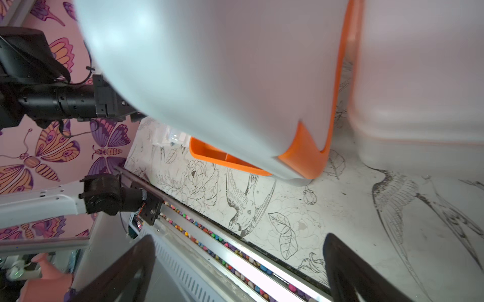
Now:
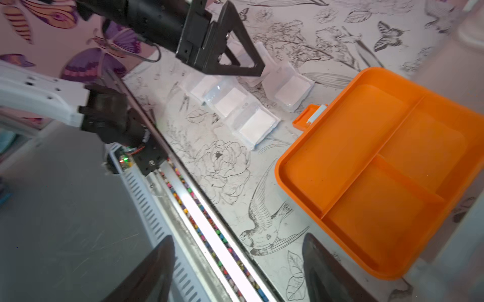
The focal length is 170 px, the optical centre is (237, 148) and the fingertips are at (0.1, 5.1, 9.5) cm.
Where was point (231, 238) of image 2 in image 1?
[224, 233]
